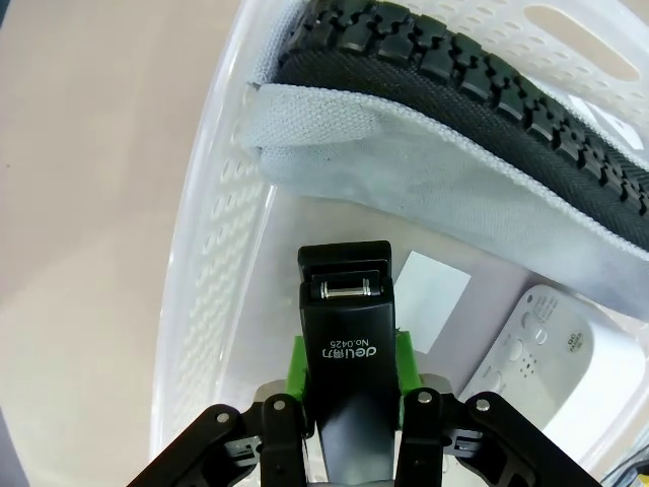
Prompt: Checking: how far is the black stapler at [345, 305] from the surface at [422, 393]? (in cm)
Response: Close to 3.5 cm.

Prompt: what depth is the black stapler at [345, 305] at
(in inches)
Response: The depth is 4.1 in.

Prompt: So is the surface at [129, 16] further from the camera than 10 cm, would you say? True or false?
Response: True.

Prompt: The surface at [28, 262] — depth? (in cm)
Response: Roughly 18.9 cm from the viewpoint.

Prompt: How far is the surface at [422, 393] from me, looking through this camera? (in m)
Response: It's roughly 0.100 m from the lens.

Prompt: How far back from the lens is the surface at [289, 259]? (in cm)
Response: 17.9 cm.

